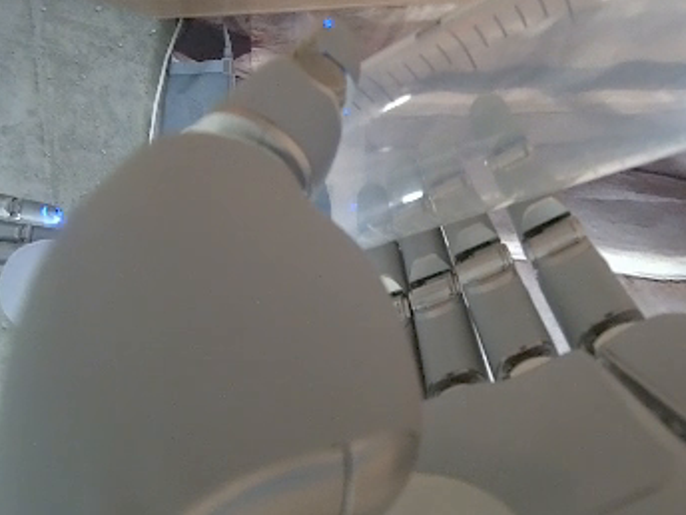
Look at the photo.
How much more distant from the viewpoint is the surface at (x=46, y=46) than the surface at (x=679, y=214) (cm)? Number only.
42.2

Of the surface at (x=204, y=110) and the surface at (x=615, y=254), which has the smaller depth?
surface at (x=615, y=254)

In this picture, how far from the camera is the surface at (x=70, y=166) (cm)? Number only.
93.0

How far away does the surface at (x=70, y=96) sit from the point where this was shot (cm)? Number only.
91.7

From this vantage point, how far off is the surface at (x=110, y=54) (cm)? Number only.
96.0

